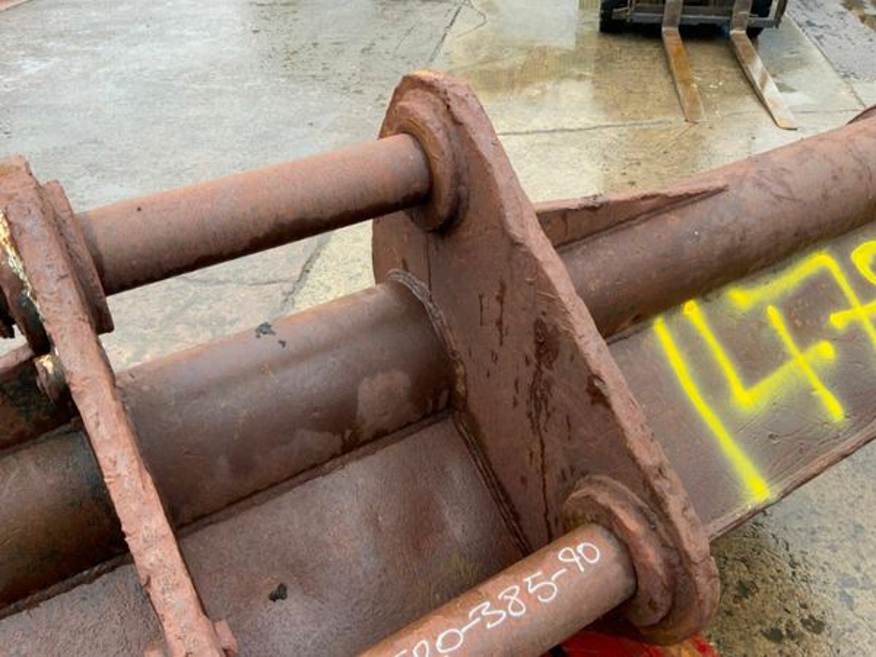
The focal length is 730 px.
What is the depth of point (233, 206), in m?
0.81
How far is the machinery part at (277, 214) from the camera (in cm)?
86.0
